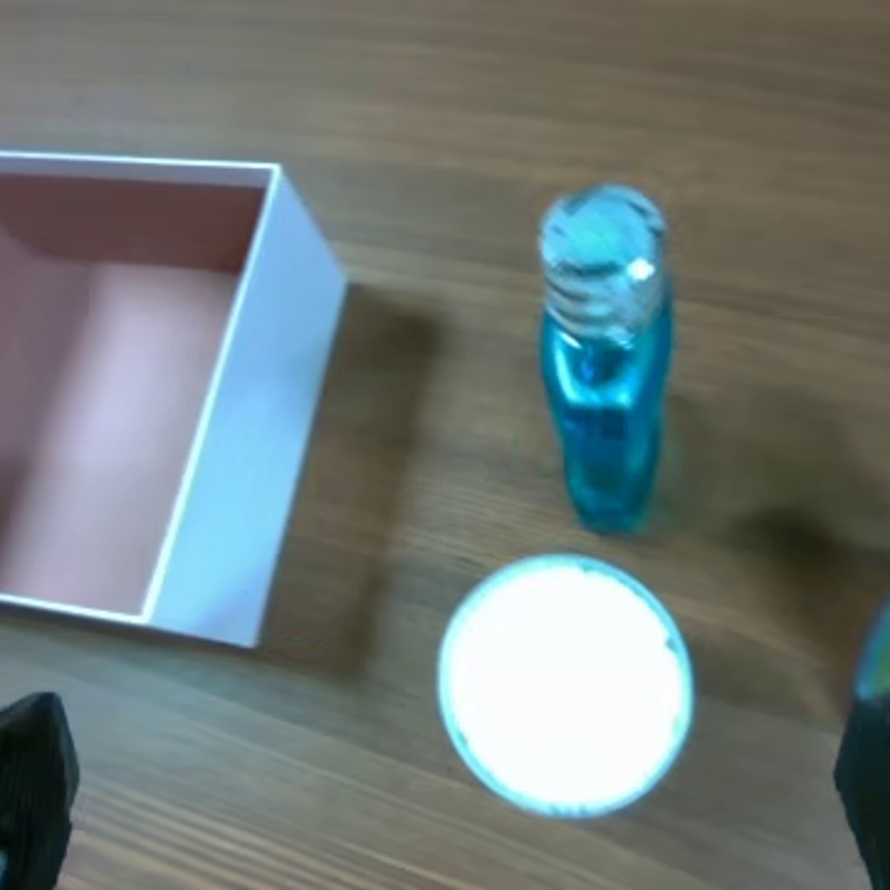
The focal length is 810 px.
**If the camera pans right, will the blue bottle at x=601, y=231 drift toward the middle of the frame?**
Yes.

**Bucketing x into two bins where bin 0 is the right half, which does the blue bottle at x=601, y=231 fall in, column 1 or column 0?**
Column 0.

